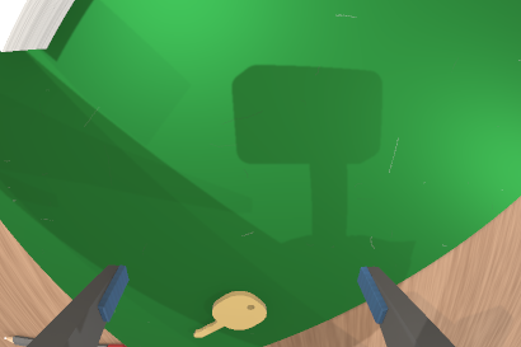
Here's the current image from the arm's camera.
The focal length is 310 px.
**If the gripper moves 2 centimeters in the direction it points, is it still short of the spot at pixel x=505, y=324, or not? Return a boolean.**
True

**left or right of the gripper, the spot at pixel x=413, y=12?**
right

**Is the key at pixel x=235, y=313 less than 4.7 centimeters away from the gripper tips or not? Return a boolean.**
False

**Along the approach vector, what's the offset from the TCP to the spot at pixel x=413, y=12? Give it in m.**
0.029

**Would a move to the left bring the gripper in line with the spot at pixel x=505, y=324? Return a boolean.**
False

